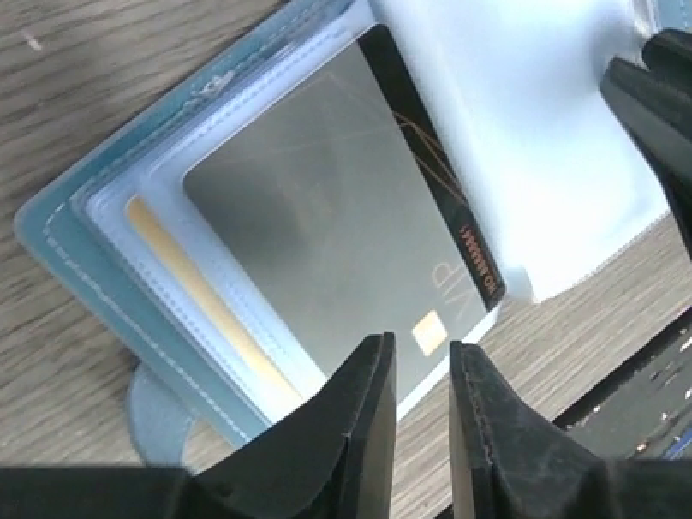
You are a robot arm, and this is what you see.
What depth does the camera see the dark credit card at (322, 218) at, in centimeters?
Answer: 15.9 centimeters
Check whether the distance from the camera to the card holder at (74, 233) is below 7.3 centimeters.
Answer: Nope
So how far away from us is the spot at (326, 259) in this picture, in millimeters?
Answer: 163 millimeters
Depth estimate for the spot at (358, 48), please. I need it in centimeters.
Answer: 15.1 centimeters
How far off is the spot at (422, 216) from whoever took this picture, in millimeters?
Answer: 175 millimeters
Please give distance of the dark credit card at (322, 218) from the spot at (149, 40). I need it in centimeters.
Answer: 4.8 centimeters
